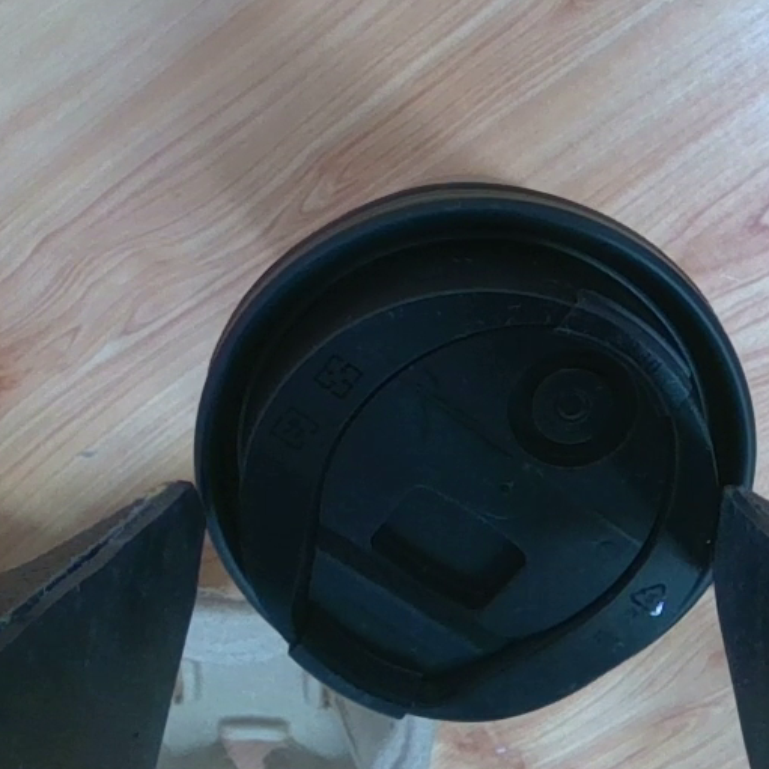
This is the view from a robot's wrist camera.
Query: Jaw opening for the black lid?
Result: Approximately 0.080 m
Query: What distance is the black lid from the camera at?
Result: Approximately 0.138 m
